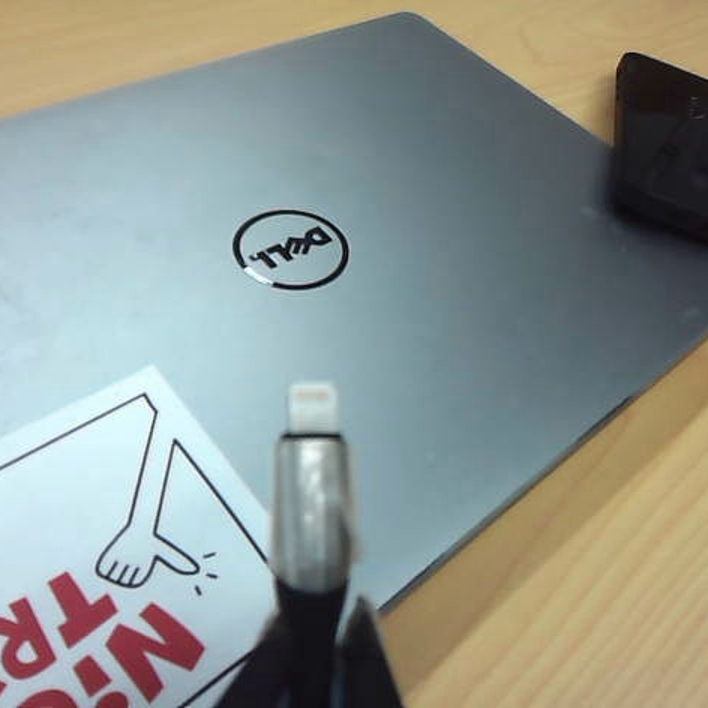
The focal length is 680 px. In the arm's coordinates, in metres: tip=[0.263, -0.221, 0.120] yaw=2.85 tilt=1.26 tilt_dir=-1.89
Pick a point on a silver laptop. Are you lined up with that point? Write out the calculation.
Silver laptop: at (348, 206)
Going straight down, the gripper lands at: (322, 622)
Error right in the picture ≈ -0.003 m
Error up in the picture ≈ 0.180 m
Picture right, in the arm's axes = (cos(yaw), sin(yaw)) = (cos(2.85), sin(2.85)) = (-0.958, 0.287)
Picture up, in the arm's axes = (-sin(yaw), cos(yaw)) = (-0.287, -0.958)
Move = error right · picture right + error up · picture up = -0.003 · (-0.958, 0.287) + 0.180 · (-0.287, -0.958) = (-0.049, -0.173) m
Target = tip + move = (0.263, -0.221) + (-0.049, -0.173) = (0.214, -0.394) m
Distance to move = √((-0.049)² + (-0.173)²) = 0.180 m
Lined up (within 0.02 m)? 0.180 ≥ 0.02, so no
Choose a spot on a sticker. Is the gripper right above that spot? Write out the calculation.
Sticker: at (84, 561)
Going straight down, the gripper lands at: (322, 622)
Error right in the picture ≈ -0.058 m
Error up in the picture ≈ 0.037 m
Picture right, in the arm's axes = (cos(yaw), sin(yaw)) = (cos(2.85), sin(2.85)) = (-0.958, 0.287)
Picture up, in the arm's axes = (-sin(yaw), cos(yaw)) = (-0.287, -0.958)
Move = error right · picture right + error up · picture up = -0.058 · (-0.958, 0.287) + 0.037 · (-0.287, -0.958) = (0.045, -0.052) m
Target = tip + move = (0.263, -0.221) + (0.045, -0.052) = (0.308, -0.273) m
Distance to move = √(0.045² + (-0.052)²) = 0.069 m
Lined up (within 0.02 m)? 0.069 ≥ 0.02, so no
